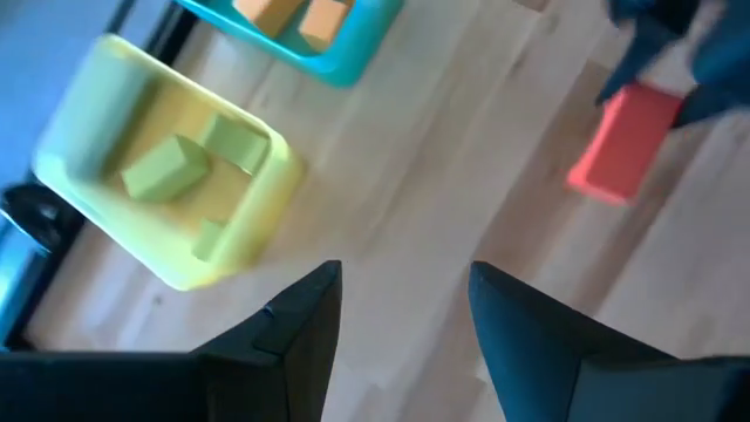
**Question:** If the camera image were accidentally flipped horizontally twice, which side of the gripper would the green cube at 170,169 be on, left or right?
**Answer:** left

**Question:** Assuming grippers parked at each side edge of the image and the closer one picks things up, will the right gripper pick up the green cube at 170,169?
**Answer:** no

**Question:** Which side of the frame should the arm head for if it wants to avoid the yellow bin at 131,104: right or left?
**Answer:** right

